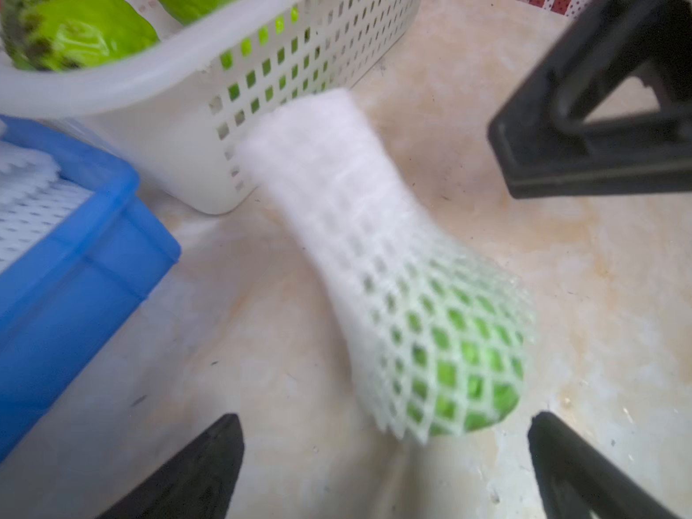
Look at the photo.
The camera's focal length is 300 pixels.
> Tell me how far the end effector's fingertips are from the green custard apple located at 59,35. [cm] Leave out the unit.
23.6
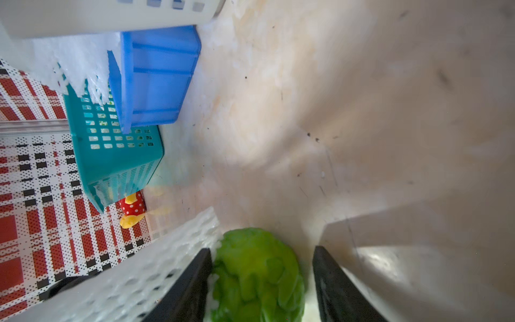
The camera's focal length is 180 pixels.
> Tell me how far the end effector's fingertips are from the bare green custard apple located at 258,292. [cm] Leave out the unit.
1.3
